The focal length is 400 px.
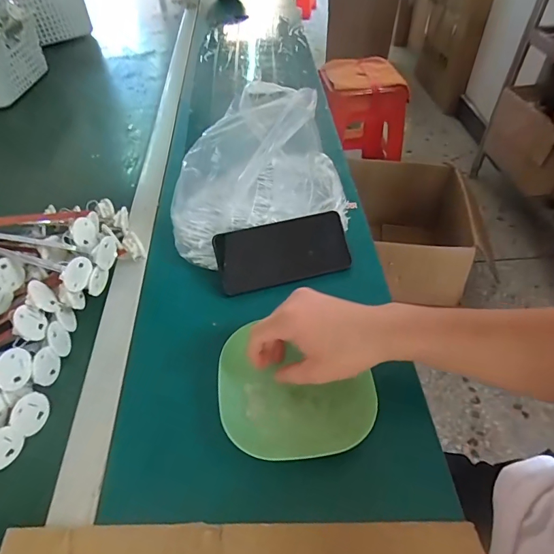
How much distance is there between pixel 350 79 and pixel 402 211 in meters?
0.55

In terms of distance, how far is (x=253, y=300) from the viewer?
1.550 feet

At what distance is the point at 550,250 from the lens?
1536mm

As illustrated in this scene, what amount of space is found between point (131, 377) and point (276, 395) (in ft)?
0.52

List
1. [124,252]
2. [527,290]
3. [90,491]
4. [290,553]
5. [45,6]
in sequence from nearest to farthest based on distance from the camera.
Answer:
[290,553]
[90,491]
[124,252]
[45,6]
[527,290]

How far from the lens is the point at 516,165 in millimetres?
1460

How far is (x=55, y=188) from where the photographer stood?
3.374 ft

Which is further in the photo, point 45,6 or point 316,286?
point 45,6

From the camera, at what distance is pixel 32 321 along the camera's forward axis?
41.5cm

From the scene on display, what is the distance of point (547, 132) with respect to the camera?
138.2cm

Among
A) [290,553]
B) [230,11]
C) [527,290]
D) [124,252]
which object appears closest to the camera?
[290,553]

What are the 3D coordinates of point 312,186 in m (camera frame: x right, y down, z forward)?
(0.049, -0.125, 0.552)

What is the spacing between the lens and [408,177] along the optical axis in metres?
1.47

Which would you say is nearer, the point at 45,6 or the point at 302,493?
the point at 302,493

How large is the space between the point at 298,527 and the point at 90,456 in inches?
7.77

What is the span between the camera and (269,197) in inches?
21.75

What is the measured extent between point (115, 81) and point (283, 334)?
1.00m

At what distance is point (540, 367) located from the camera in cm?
32.7

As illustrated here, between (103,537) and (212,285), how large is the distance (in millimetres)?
266

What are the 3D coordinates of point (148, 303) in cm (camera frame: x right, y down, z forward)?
(-15.8, 3.2, 48.8)

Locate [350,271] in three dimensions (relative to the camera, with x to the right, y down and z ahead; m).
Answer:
(0.091, -0.006, 0.487)

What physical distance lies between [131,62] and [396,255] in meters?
0.89
